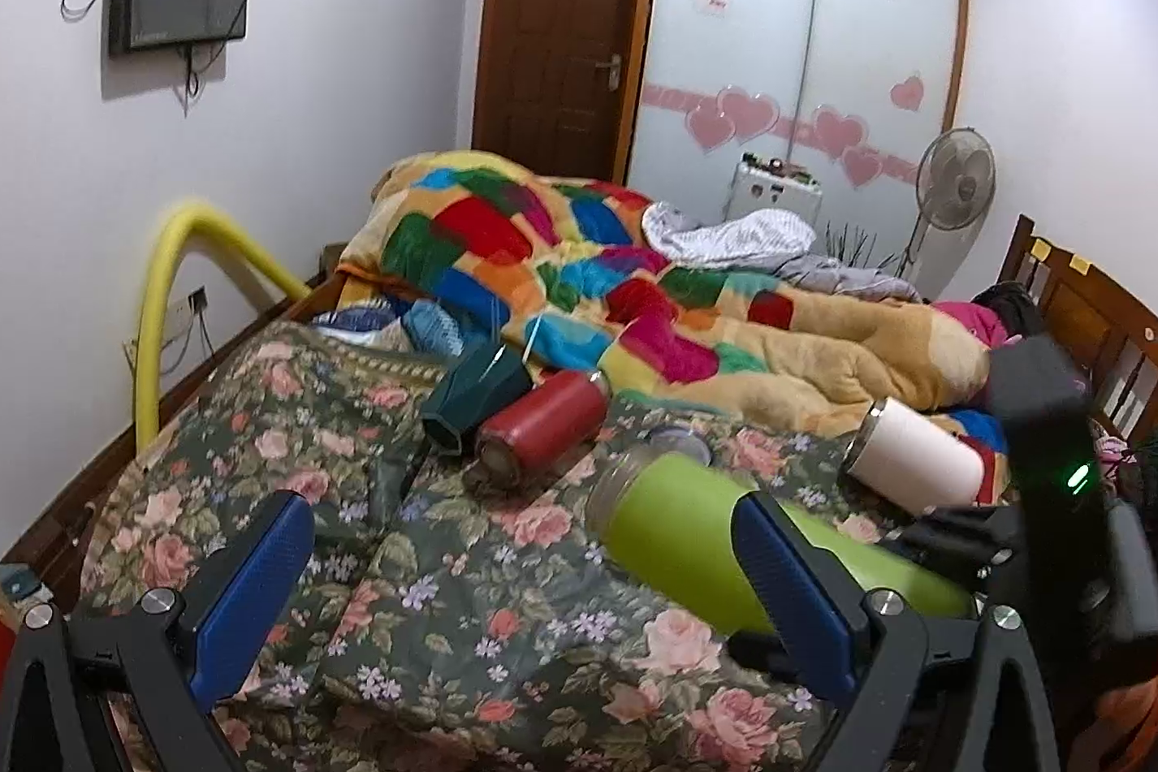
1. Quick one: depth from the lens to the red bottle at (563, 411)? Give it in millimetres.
About 397 mm from the camera.
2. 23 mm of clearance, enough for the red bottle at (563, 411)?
No.
